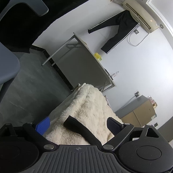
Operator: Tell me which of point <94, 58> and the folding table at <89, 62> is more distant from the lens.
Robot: the folding table at <89, 62>
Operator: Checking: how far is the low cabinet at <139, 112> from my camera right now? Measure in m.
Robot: 1.40 m
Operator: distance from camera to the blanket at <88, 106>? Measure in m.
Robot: 0.48 m
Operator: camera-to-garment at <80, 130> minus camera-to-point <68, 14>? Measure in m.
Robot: -1.09 m
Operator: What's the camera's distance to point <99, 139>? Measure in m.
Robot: 0.39 m
